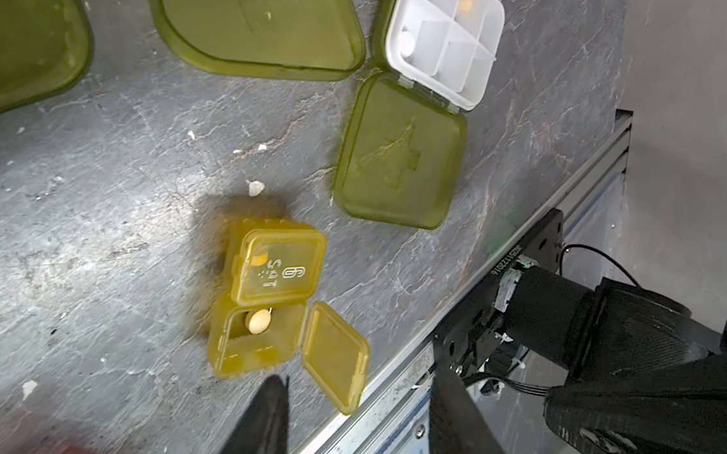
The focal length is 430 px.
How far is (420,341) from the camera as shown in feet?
1.072

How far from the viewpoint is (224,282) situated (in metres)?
0.176

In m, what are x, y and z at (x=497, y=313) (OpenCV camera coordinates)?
(0.111, 0.064, 0.377)

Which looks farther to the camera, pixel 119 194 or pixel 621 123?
pixel 621 123

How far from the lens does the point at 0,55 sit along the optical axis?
0.111 metres

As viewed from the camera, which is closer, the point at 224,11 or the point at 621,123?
the point at 224,11

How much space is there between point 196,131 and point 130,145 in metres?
0.024

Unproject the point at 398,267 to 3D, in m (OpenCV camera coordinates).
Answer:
(0.022, 0.022, 0.281)

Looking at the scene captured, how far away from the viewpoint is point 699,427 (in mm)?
173

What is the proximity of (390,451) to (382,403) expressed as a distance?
0.043m

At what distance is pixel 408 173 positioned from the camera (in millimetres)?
246

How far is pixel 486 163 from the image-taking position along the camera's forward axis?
1.058 ft

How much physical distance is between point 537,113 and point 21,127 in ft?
1.138

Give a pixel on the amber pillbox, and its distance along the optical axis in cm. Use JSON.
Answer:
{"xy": [271, 296], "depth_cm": 18.0}

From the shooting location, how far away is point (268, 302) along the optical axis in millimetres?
180

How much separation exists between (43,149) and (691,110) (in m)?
0.615

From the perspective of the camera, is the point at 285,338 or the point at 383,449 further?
the point at 383,449

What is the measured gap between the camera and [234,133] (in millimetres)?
171
